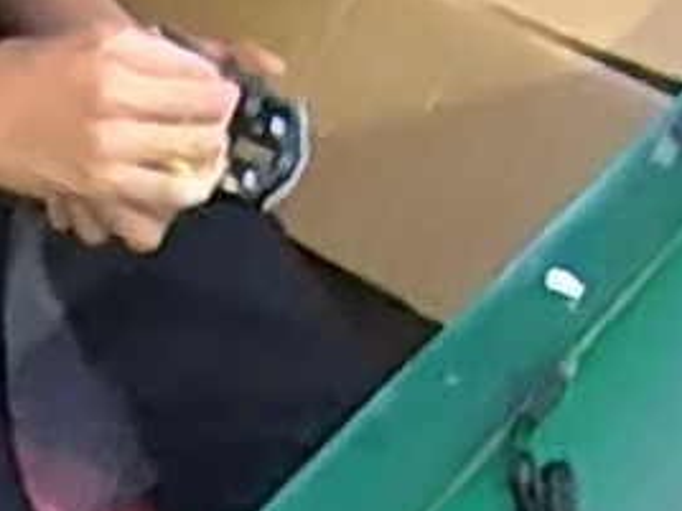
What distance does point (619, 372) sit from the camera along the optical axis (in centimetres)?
84.0

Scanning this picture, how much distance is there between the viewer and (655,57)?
3.880 feet

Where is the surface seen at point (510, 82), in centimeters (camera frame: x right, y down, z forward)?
(9.7, -10.1, 111.6)

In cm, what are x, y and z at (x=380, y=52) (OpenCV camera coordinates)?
(2.3, -12.3, 114.1)

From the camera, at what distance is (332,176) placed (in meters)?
1.153

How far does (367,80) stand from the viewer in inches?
45.29

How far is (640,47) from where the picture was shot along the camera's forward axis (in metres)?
1.187

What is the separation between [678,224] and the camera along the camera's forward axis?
36.01 inches

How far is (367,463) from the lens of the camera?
77.9 centimetres

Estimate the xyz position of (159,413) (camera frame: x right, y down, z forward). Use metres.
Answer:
(-0.104, 0.090, 1.069)

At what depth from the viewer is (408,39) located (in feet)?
3.710

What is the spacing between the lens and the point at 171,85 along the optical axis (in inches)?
32.37
